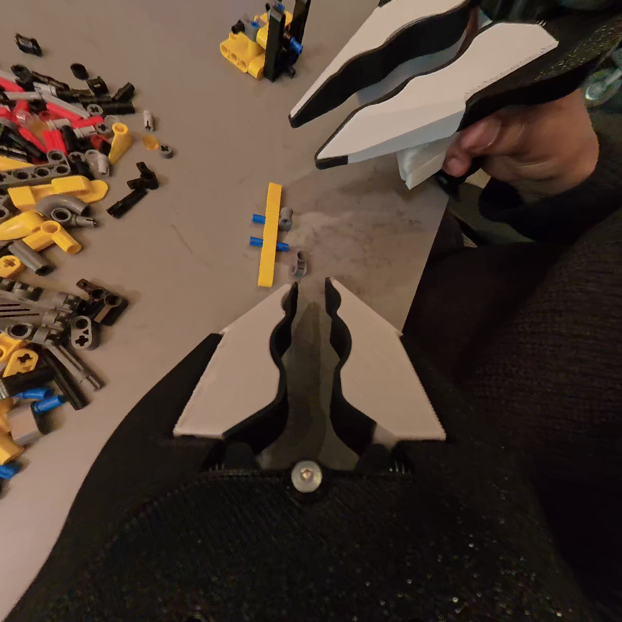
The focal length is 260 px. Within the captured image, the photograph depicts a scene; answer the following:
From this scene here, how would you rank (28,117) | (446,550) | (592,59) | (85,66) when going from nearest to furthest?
1. (446,550)
2. (592,59)
3. (28,117)
4. (85,66)

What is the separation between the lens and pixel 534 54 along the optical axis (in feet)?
0.345

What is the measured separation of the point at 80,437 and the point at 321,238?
165 mm

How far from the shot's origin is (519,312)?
0.516 ft

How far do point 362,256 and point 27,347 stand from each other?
0.183 metres

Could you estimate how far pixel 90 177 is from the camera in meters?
0.143

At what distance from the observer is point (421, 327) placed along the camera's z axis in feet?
0.627

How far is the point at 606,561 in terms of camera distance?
0.098 metres

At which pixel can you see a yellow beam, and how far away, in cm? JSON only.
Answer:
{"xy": [270, 235], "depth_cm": 15.9}

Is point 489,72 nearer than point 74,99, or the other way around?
point 489,72

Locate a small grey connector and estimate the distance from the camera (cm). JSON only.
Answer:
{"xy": [299, 266], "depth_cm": 16.4}

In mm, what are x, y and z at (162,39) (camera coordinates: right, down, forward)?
(-102, -187, 180)

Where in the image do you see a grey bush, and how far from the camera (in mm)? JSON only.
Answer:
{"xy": [285, 218], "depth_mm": 160}

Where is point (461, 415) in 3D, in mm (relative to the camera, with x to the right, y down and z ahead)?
(39, 27, 68)

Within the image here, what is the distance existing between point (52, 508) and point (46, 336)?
0.233 feet

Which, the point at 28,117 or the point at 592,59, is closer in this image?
the point at 592,59

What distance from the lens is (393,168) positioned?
0.216 metres

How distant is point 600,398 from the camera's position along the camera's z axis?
11.9 cm

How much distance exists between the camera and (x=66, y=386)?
115 mm

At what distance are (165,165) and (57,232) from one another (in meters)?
0.069
